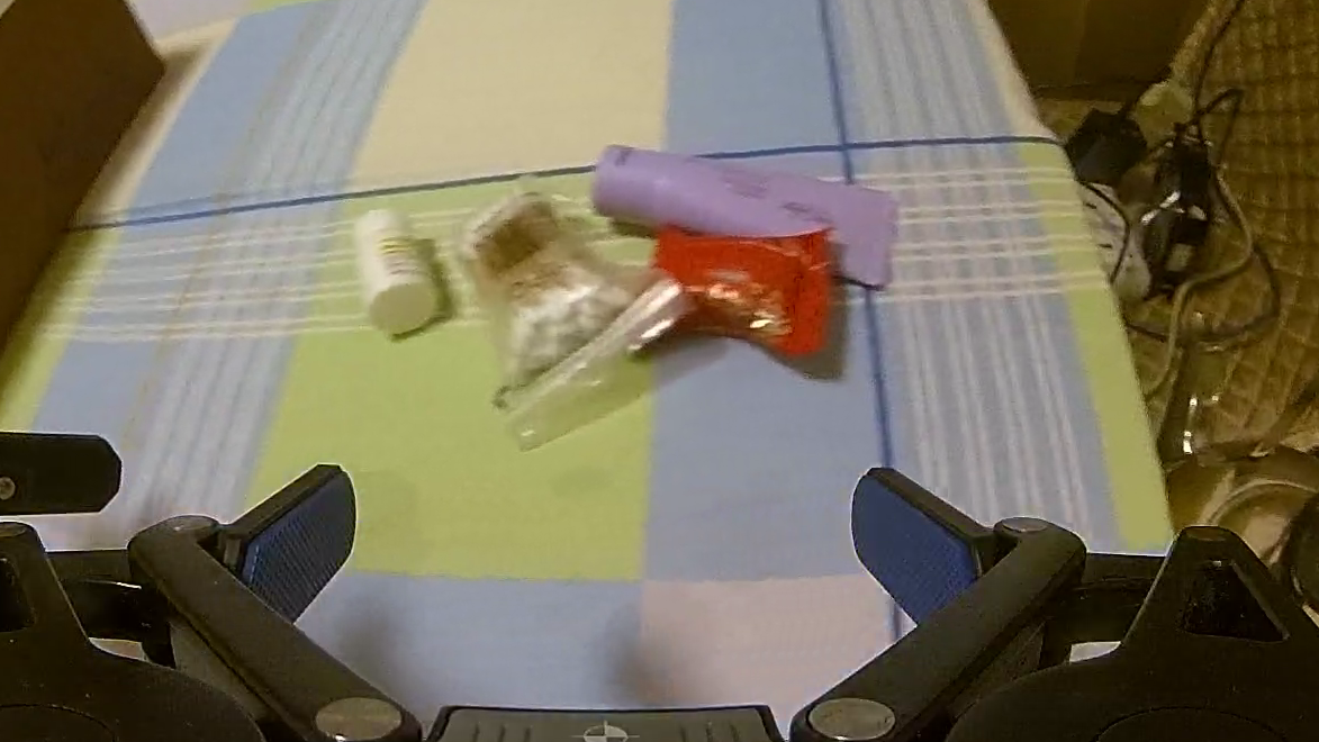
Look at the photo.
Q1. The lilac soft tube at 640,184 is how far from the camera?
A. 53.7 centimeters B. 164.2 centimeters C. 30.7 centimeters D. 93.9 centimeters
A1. C.

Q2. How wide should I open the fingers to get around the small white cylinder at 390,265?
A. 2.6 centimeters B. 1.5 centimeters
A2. A.

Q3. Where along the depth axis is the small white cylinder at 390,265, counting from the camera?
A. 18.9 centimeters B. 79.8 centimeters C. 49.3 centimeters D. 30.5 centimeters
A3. D.

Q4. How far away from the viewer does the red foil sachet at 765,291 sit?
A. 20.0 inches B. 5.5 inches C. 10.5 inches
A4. C.

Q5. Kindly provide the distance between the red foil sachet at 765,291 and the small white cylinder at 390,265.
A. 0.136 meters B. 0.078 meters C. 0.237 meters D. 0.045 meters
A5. A.

